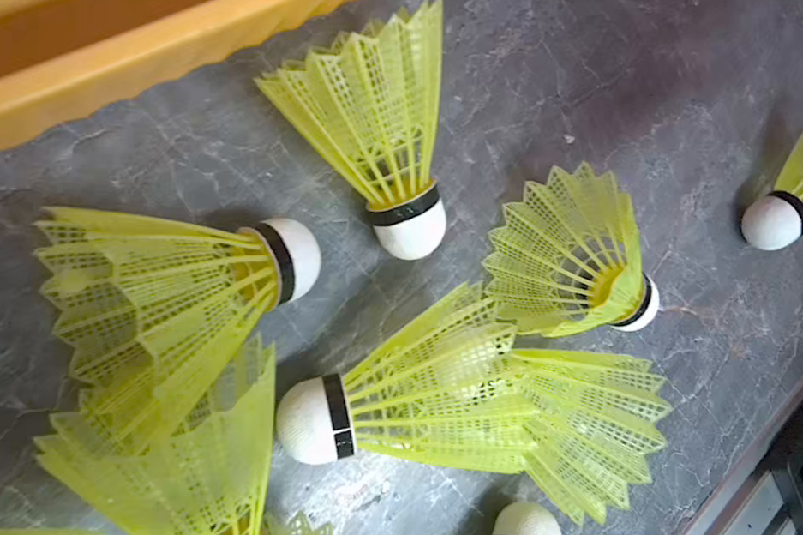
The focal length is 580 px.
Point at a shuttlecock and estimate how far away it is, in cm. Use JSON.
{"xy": [360, 95], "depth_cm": 17.5}
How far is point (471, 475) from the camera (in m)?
0.238
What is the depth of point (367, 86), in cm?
17.3
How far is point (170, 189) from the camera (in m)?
0.193
